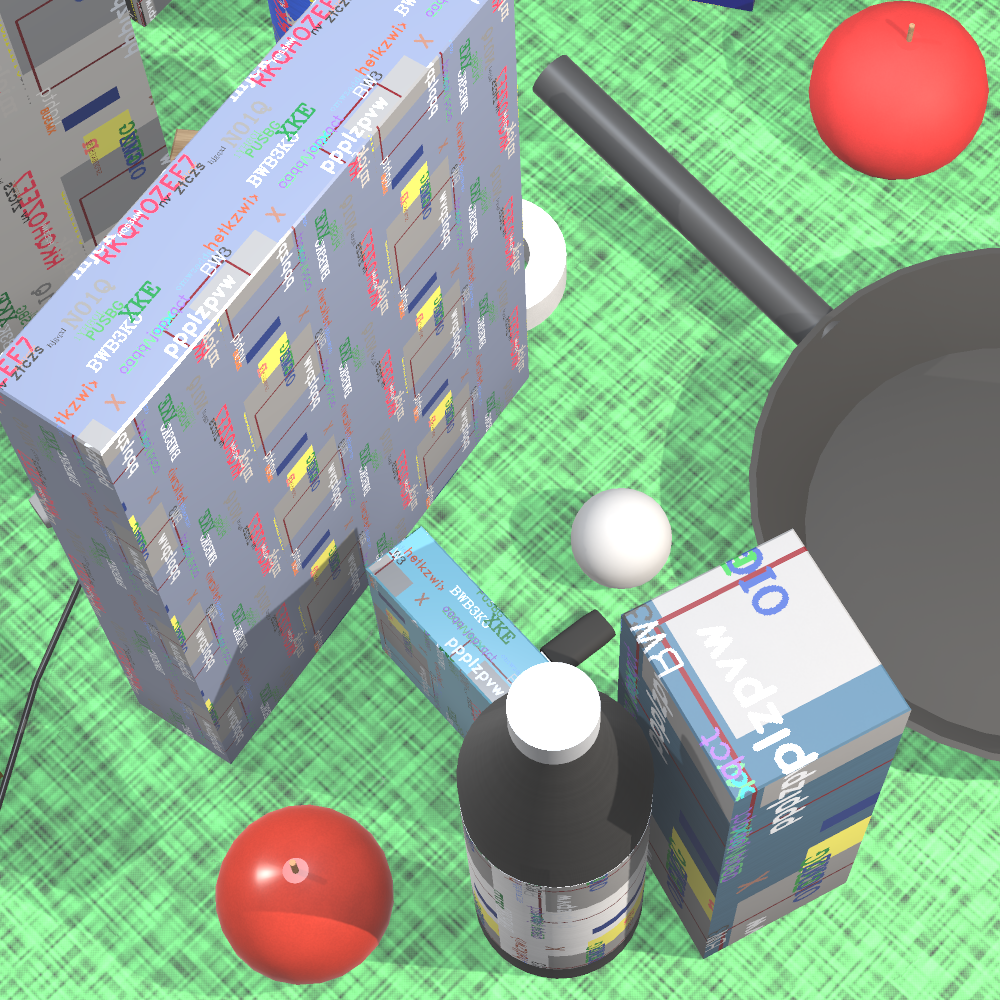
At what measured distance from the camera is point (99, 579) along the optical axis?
0.802 meters

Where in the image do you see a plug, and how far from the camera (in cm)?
(579, 640), 93.4 cm

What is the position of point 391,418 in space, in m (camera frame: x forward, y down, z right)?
(0.874, -0.032, -0.043)

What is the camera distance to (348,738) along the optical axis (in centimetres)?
92.8

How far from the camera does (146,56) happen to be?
1.087m

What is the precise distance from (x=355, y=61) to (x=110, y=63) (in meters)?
0.213

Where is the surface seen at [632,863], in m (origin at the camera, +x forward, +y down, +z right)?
(0.785, 0.128, 0.047)

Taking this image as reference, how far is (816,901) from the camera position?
2.922 ft

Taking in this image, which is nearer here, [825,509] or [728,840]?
[728,840]

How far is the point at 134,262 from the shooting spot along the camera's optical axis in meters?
0.702

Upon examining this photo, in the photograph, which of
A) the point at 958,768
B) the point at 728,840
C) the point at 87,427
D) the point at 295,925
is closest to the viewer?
the point at 87,427

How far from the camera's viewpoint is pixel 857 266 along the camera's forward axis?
1021 millimetres

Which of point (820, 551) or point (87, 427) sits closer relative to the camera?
point (87, 427)

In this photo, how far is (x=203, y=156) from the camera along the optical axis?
28.30 inches

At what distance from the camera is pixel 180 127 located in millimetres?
1067

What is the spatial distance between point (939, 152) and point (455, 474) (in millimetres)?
261

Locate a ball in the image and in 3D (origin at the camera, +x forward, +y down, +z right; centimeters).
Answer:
[621,538], at (91.9, 1.6, 5.0)

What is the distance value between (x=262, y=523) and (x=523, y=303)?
0.602ft

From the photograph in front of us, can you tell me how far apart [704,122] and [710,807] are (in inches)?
16.75
